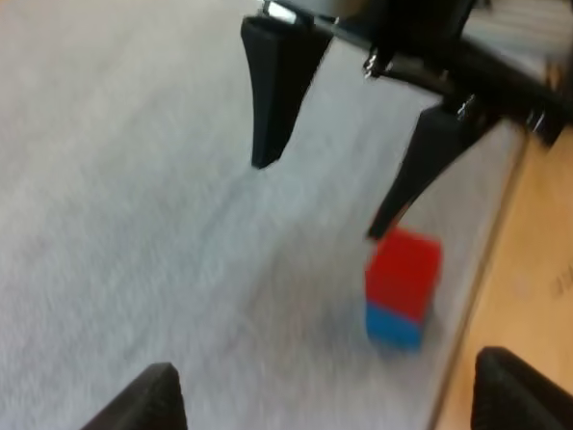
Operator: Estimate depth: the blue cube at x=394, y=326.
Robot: 0.389 metres.
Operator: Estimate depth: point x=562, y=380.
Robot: 0.379 metres.
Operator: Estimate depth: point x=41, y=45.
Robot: 0.683 metres.
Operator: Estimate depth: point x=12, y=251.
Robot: 0.500 metres.
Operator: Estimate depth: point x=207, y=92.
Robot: 0.605 metres.
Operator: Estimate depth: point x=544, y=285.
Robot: 0.424 metres.
